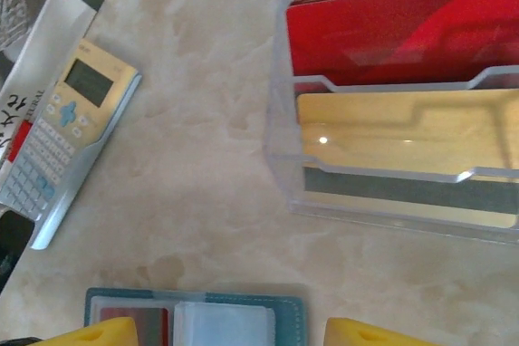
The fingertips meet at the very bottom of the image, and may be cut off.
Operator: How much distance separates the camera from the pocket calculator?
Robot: 27.6 centimeters
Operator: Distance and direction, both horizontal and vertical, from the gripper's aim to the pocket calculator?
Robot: Left: 11.8 centimeters / up: 0.9 centimeters
